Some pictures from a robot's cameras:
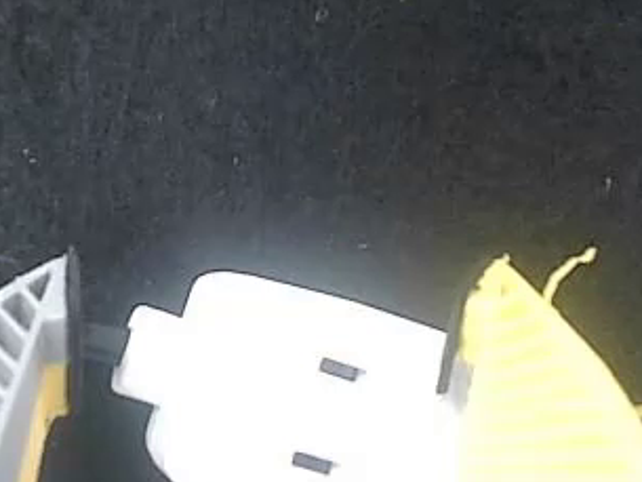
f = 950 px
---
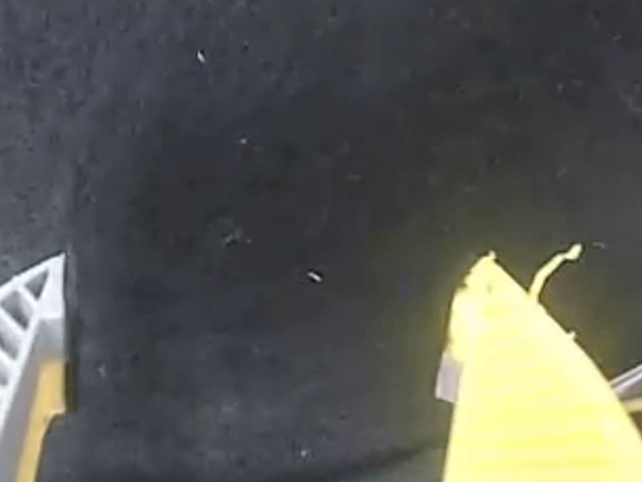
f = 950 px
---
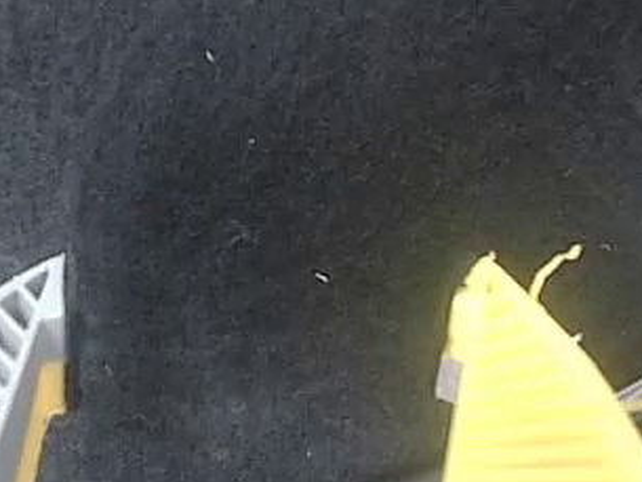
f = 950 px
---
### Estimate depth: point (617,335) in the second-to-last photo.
Roughly 5.9 in

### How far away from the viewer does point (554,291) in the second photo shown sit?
Roughly 5.8 in

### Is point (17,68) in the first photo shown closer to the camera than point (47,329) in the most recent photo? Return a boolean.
False

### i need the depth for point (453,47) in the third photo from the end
Roughly 5.9 in

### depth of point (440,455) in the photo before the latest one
Roughly 5.9 in

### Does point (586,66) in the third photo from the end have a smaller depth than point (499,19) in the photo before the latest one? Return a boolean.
False

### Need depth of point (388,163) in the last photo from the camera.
Roughly 5.4 in

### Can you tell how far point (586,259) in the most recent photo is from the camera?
Roughly 5.8 in

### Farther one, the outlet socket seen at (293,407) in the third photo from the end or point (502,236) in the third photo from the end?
Point (502,236) in the third photo from the end

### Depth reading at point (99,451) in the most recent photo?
Roughly 5.6 in

